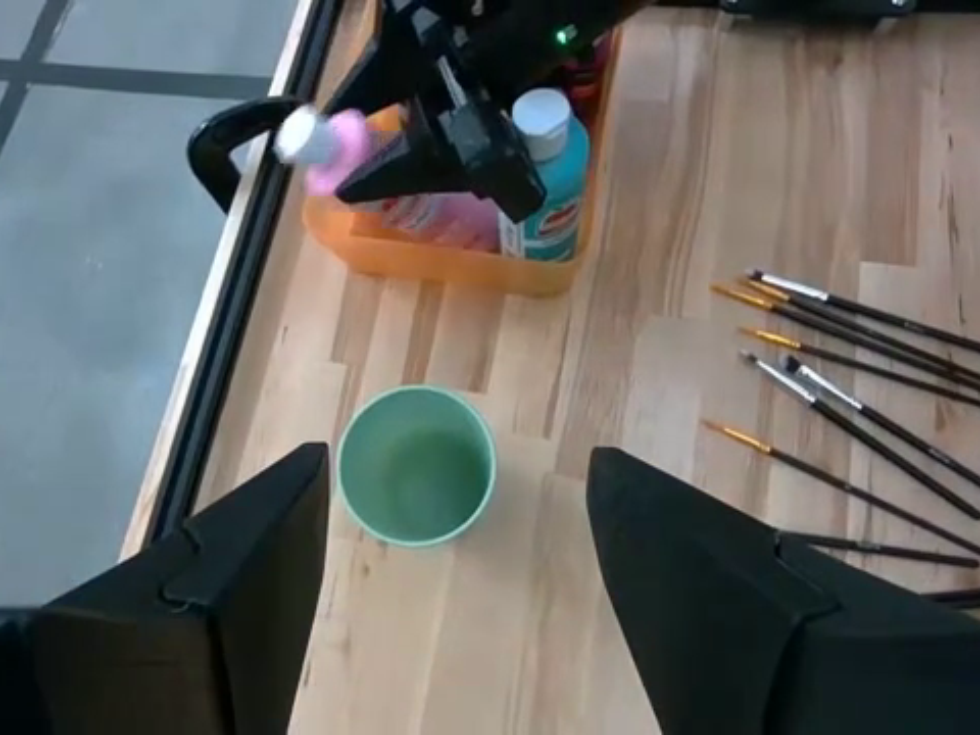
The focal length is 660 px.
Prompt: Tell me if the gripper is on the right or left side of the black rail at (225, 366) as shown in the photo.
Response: right

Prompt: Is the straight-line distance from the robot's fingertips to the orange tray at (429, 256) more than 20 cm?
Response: yes

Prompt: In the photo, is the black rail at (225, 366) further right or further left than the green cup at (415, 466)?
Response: left

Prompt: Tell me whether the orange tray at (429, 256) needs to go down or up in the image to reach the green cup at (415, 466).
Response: down

